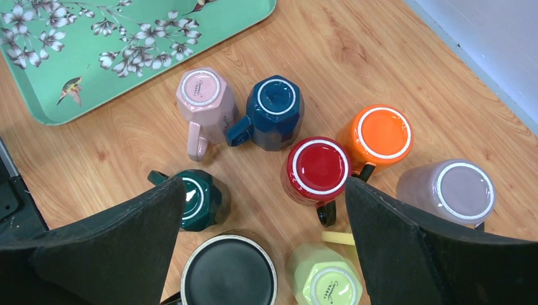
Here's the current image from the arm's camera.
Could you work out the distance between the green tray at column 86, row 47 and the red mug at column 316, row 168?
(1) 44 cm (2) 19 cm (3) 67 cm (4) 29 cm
(1)
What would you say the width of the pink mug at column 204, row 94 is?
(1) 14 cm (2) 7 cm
(2)
